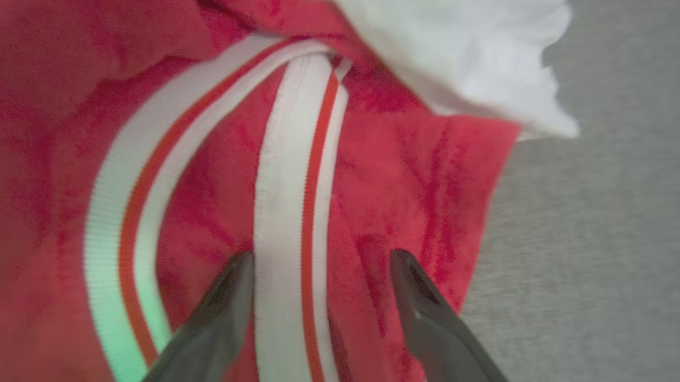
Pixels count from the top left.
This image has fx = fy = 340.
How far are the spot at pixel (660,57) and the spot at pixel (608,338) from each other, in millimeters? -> Around 124 mm.
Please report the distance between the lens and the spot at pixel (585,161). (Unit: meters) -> Around 0.136 m.
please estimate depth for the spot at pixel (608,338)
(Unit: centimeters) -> Around 12.0 cm.
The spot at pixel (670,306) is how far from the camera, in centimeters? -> Around 12.2 cm.
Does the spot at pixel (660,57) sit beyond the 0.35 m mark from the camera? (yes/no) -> No.
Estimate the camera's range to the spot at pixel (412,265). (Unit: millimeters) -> Around 91 mm.
